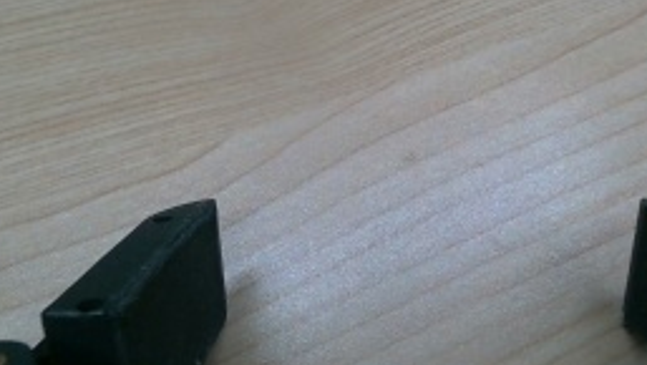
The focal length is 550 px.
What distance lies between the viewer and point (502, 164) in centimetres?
11.6

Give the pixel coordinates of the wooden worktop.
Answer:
(368, 61)

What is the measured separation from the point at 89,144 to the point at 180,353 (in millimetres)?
72

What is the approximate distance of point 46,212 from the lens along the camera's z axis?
0.392 feet

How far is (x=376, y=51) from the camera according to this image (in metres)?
0.136

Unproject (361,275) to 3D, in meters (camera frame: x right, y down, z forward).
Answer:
(0.008, 0.018, 0.106)

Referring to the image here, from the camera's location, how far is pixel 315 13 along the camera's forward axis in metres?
0.144

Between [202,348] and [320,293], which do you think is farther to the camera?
[320,293]

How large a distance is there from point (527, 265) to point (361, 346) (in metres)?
0.036

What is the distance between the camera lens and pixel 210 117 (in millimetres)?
129

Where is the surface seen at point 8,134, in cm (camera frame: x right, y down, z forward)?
(-7.1, -1.1, 13.1)

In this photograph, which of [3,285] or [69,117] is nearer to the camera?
[3,285]

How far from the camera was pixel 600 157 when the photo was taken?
0.115 m

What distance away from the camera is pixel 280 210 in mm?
115

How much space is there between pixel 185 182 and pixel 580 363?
8.7 centimetres

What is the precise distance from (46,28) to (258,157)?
7.0 centimetres

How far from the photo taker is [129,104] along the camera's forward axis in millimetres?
133
